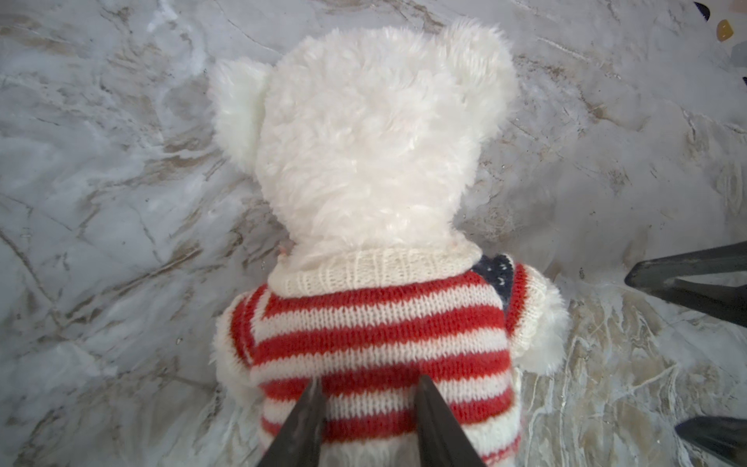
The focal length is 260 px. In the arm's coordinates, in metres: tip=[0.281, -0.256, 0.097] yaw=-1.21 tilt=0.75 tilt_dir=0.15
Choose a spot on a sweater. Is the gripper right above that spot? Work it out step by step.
Sweater: pixel (376, 343)
Where the gripper would land: (366, 397)
Gap right in the picture ≈ 0.003 m
Gap up in the picture ≈ 0.018 m
Picture right, in the arm's axes = (cos(yaw), sin(yaw)) = (cos(-1.21), sin(-1.21)) = (0.353, -0.936)
Picture up, in the arm's axes = (-sin(yaw), cos(yaw)) = (0.936, 0.353)
Move = gap right × picture right + gap up × picture up = 0.003 × (0.353, -0.936) + 0.018 × (0.936, 0.353) = (0.018, 0.004) m
Goal = tip + move = (0.281, -0.256) + (0.018, 0.004) = (0.299, -0.252) m
Length of the move = √(0.018² + 0.004²) = 0.018 m
Lined up (within 0.02 m)? 0.018 < 0.02, so yes
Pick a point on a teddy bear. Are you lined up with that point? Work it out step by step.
Teddy bear: pixel (376, 133)
Where the gripper would land: (366, 397)
Gap right in the picture ≈ 0.001 m
Gap up in the picture ≈ 0.094 m
Picture right, in the arm's axes = (cos(yaw), sin(yaw)) = (cos(-1.21), sin(-1.21)) = (0.353, -0.936)
Picture up, in the arm's axes = (-sin(yaw), cos(yaw)) = (0.936, 0.353)
Move = gap right × picture right + gap up × picture up = 0.001 × (0.353, -0.936) + 0.094 × (0.936, 0.353) = (0.088, 0.032) m
Goal = tip + move = (0.281, -0.256) + (0.088, 0.032) = (0.369, -0.224) m
Length of the move = √(0.088² + 0.032²) = 0.094 m
Lined up (within 0.02 m)? 0.094 ≥ 0.02, so no
